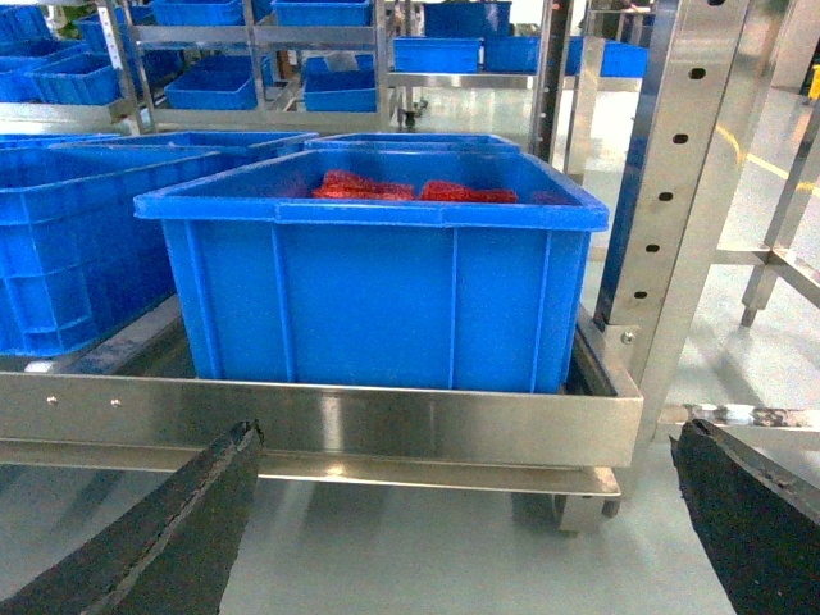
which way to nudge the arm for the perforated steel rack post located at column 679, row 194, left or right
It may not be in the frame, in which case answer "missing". Right
